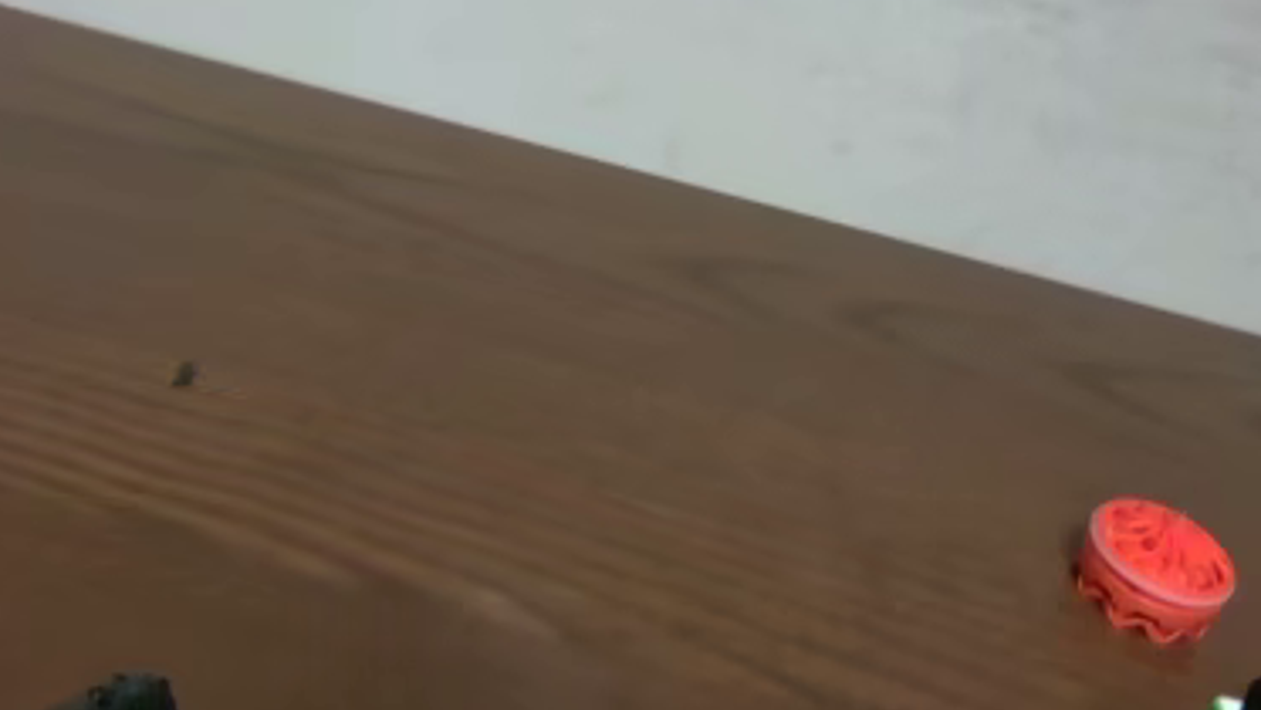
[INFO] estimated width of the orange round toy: 49 mm
